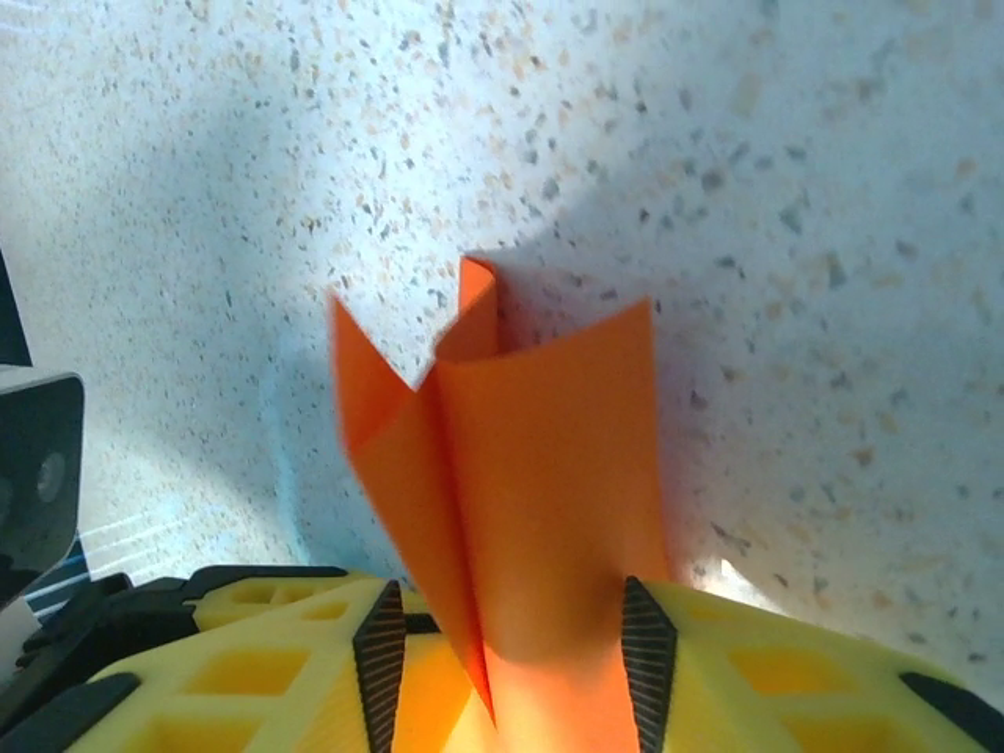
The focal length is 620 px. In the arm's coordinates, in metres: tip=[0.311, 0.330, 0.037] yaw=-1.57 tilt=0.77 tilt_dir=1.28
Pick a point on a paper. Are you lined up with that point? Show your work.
Paper: at (534, 487)
Spot straight below the gripper: (545, 589)
Offset right in the picture ≈ -0.001 m
Offset up in the picture ≈ 0.019 m
Picture right, in the arm's axes = (cos(yaw), sin(yaw)) = (cos(-1.57), sin(-1.57)) = (0.001, -1.000)
Picture up, in the arm's axes = (-sin(yaw), cos(yaw)) = (1.000, 0.001)
Move = offset right * picture right + offset up * picture up = -0.001 * (0.001, -1.000) + 0.019 * (1.000, 0.001) = (0.019, 0.001) m
New position = tip + move = (0.311, 0.330) + (0.019, 0.001) = (0.330, 0.331) m
Distance to move = sqrt(0.019^2 + 0.001^2) = 0.019 m
Lined up (within 0.02 m)? 0.019 < 0.02, so yes
